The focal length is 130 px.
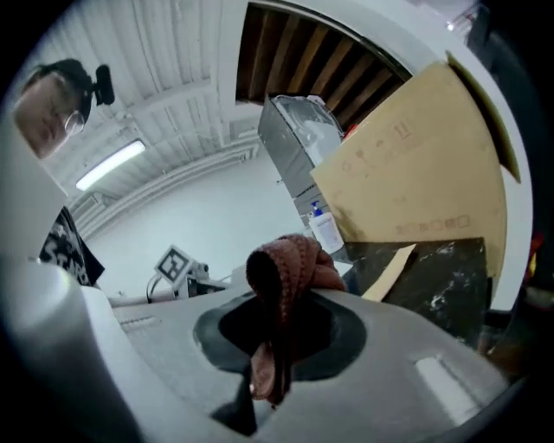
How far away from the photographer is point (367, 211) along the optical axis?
0.370 meters

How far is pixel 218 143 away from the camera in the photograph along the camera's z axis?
2280 millimetres

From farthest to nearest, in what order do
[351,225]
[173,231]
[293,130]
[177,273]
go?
[173,231] > [293,130] > [351,225] > [177,273]

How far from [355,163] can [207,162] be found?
2.507 metres

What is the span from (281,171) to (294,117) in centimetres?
50.4

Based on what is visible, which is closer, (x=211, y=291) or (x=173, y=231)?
(x=211, y=291)

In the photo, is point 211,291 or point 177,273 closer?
point 177,273

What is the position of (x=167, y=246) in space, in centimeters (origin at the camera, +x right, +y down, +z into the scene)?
(-215.3, 53.9, 205.7)

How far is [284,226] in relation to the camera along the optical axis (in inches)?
109.61

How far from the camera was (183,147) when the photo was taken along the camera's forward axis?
6.146 ft

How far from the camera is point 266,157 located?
2.915m

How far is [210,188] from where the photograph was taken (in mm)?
2457

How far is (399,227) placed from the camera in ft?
0.970

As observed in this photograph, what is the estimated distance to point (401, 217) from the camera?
28.0 centimetres

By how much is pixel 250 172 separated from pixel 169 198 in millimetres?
1793

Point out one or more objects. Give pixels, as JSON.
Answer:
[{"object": "reddish-brown cloth", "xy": [285, 272]}]

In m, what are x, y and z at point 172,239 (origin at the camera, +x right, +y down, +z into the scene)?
(-2.048, 0.404, 2.106)

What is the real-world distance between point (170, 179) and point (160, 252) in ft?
4.607
